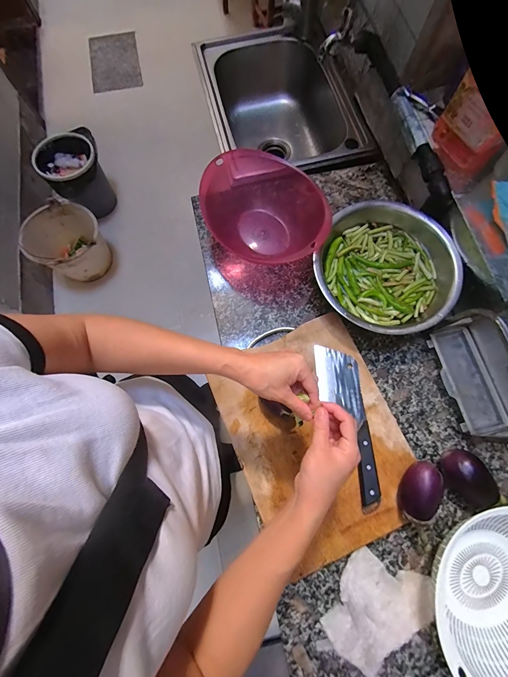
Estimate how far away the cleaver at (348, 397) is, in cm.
52.8
